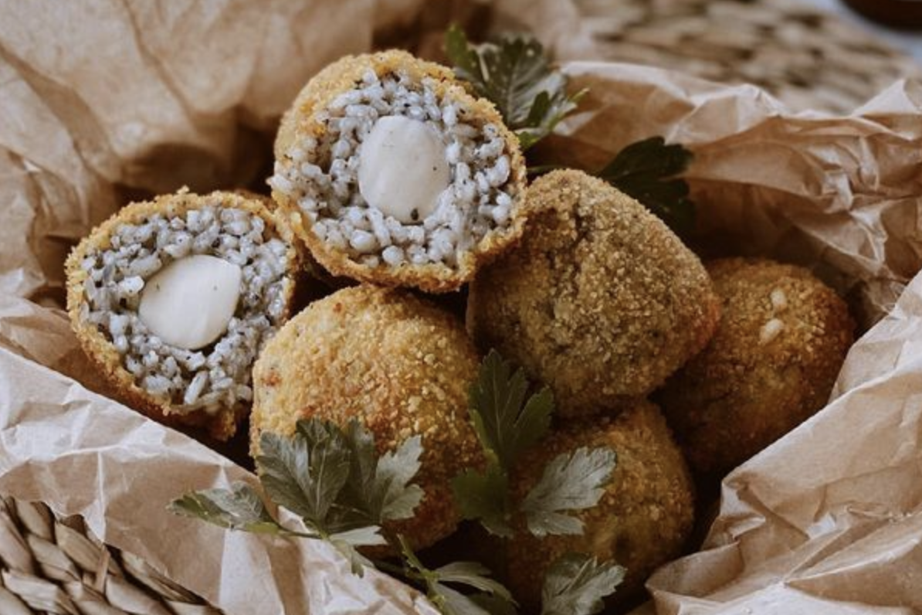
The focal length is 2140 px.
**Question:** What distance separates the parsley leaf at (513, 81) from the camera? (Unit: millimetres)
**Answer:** 512 millimetres

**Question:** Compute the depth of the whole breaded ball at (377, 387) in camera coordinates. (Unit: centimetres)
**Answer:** 45 centimetres

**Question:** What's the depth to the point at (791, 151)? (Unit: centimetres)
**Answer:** 51 centimetres

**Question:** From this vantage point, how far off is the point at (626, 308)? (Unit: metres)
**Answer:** 0.46 metres

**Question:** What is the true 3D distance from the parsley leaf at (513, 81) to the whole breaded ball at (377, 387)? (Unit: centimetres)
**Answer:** 10 centimetres

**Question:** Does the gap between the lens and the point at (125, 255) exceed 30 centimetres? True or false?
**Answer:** true

